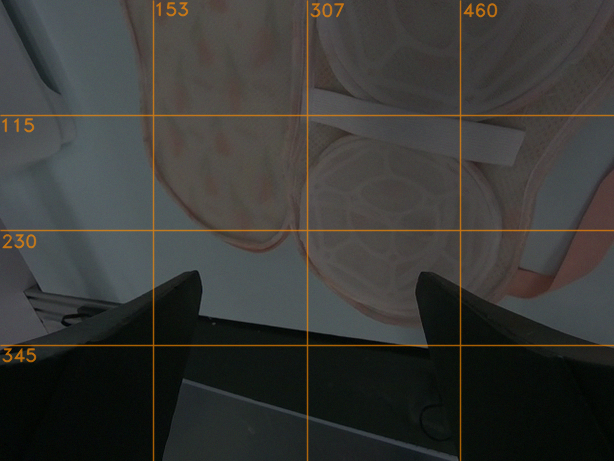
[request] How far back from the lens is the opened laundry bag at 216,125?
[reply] 13.3 in
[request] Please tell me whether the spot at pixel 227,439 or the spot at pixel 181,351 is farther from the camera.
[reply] the spot at pixel 227,439
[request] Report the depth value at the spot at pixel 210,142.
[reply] 13.8 in
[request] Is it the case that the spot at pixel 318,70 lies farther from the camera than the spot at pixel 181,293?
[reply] yes
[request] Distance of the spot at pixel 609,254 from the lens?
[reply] 9.4 in
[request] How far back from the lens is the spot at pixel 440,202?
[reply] 10.3 in
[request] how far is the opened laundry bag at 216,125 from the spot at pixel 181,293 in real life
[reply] 9.6 in
